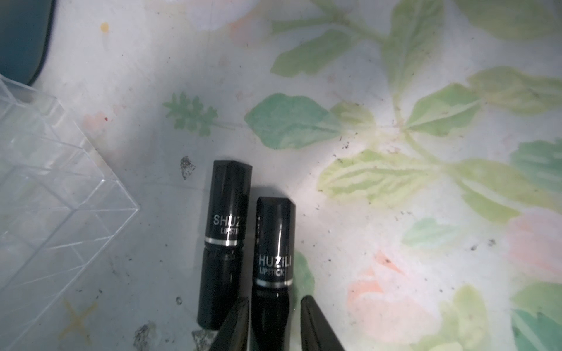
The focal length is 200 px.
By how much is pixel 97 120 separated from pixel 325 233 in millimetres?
156

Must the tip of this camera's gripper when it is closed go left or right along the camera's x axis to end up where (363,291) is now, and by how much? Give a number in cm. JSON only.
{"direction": "right", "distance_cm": 4.7}

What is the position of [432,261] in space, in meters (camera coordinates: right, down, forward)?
(0.081, 0.035, 0.101)

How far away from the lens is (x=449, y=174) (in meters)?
0.10

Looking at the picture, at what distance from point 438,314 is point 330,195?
77 mm

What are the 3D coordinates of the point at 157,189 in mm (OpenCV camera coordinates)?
(-71, 1, 119)

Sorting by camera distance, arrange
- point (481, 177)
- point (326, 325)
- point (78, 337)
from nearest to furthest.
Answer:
point (326, 325) < point (481, 177) < point (78, 337)

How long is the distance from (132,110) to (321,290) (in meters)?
0.15

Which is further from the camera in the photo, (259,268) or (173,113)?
(173,113)

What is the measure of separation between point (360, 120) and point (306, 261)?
7.8 centimetres

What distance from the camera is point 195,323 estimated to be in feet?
0.37

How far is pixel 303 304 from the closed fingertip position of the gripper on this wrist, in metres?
0.01

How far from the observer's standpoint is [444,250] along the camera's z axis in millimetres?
100

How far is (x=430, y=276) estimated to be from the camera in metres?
0.10

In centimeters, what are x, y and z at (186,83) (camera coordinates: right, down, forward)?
(-5.4, -6.0, 12.0)

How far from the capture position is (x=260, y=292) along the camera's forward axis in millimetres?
90

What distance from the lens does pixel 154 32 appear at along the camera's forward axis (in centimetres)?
12.4

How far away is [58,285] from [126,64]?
13.7 cm

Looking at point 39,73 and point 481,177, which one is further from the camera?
point 39,73

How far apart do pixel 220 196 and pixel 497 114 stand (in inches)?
5.70

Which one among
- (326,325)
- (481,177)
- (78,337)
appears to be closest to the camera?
(326,325)

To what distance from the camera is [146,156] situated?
12.1 cm

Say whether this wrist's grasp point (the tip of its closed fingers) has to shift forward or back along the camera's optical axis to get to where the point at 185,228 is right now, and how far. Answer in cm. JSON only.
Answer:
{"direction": "forward", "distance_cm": 2.1}

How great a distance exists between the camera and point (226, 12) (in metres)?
0.12

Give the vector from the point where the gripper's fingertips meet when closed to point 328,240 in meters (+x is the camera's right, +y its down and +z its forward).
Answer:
(0.029, -0.024, 0.011)

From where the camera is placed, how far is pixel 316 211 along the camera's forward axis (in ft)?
0.35

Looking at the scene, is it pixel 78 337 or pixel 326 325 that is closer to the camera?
pixel 326 325
